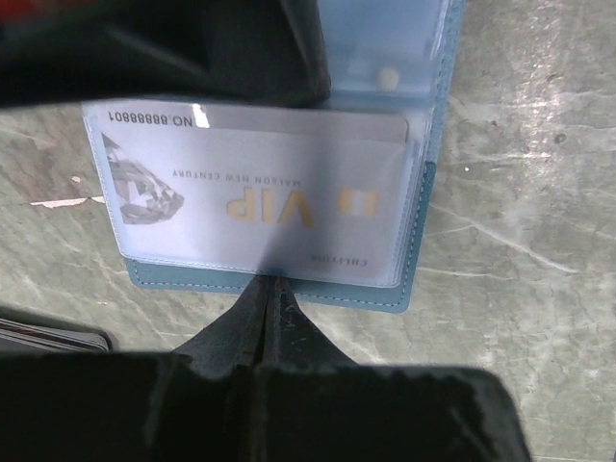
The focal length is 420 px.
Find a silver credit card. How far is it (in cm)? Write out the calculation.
Position in the image: (252, 190)
Opposite edges: (102, 181), (406, 202)
Span in the image = √((406 − 102)² + (202 − 181)²) = 305 px
Real span ≈ 9.3 cm
Distance from the camera = focal length × real span ÷ span in the image = 420 × 9.3 ÷ 305 = 12.8 cm
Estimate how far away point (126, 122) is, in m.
0.119
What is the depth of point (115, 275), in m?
0.168
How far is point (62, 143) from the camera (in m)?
0.140
